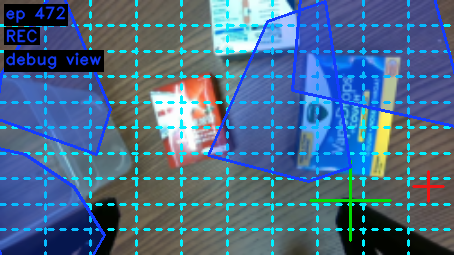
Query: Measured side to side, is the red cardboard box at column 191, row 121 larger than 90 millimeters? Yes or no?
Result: no
